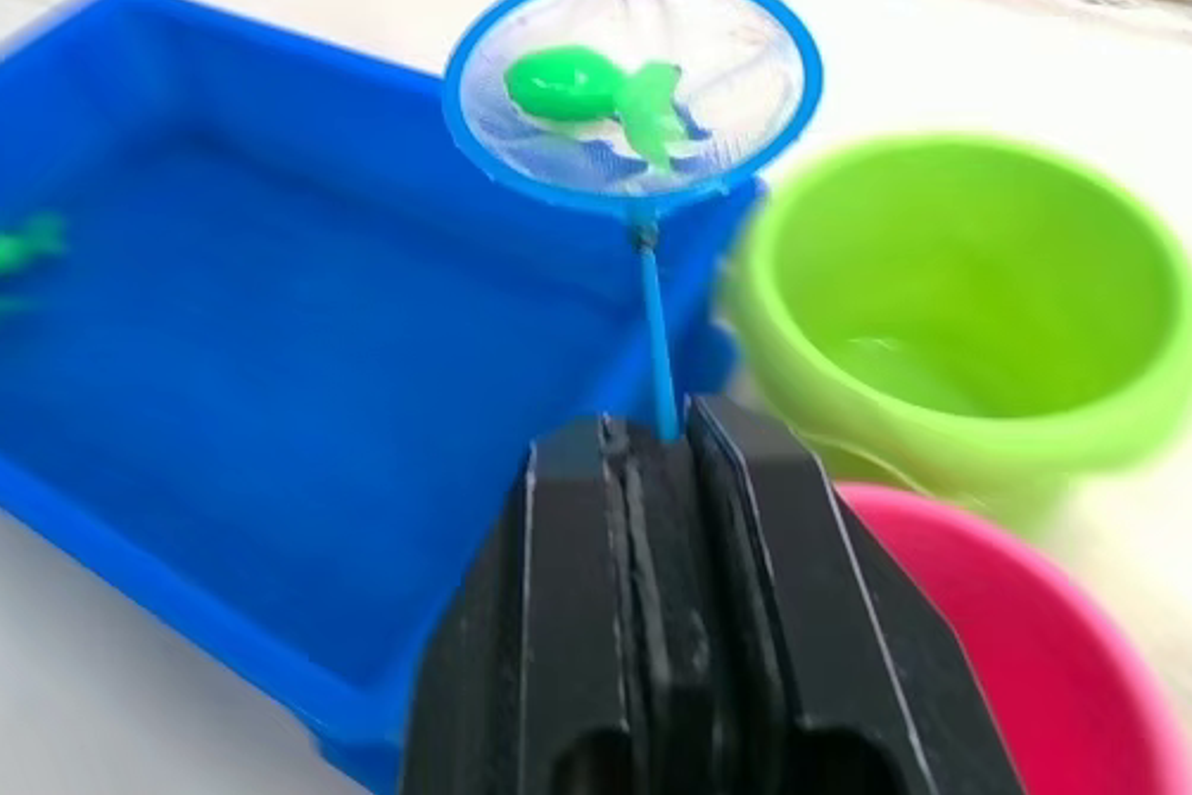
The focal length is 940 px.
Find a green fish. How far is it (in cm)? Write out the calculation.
Position in the image: (561, 86)
Edges: (523, 56), (682, 124)
Size in the image = √((682 − 523)² + (124 − 56)²) = 173 px
True size ≈ 3.5 cm
Distance = focal length × true size / size in the image = 940 × 3.5 / 173 = 19.0 cm
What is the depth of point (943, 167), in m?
0.264
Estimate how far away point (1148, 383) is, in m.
0.215
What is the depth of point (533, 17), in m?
0.196
